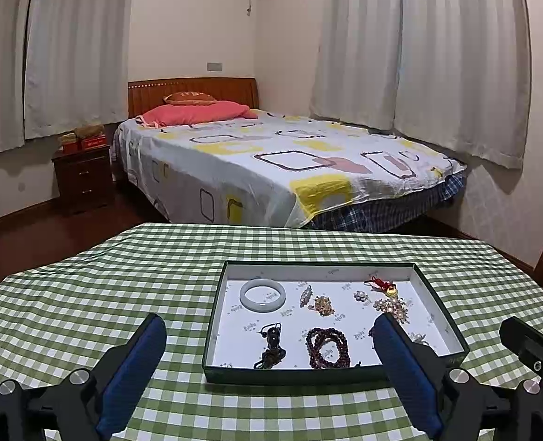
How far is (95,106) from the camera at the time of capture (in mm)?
1878

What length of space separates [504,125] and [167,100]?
249.1cm

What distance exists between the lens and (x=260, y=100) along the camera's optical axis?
2897mm

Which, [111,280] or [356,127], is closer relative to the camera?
[111,280]

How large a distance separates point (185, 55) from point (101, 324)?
8.814 ft

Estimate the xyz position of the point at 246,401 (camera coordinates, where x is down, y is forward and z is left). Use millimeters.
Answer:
(194, 264, 27)

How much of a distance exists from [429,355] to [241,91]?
3069 mm

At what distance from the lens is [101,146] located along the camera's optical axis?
5.946 feet

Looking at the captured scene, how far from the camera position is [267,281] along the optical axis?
45.2 cm

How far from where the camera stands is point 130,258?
528mm

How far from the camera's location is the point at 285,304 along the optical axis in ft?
1.363

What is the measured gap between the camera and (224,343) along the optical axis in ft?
1.114

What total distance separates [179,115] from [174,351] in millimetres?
2007

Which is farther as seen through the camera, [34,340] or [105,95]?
[105,95]

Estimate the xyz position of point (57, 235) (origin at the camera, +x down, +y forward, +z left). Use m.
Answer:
(0.072, 1.549, 1.444)

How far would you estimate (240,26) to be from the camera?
254.3 cm

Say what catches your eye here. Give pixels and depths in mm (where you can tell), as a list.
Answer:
- black pendant [271,346]: 329 mm
- dark red bead bracelet [328,348]
- pale jade bangle [263,295]
- shallow dark tray [293,376]: 272 mm

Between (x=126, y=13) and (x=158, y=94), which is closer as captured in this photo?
(x=126, y=13)
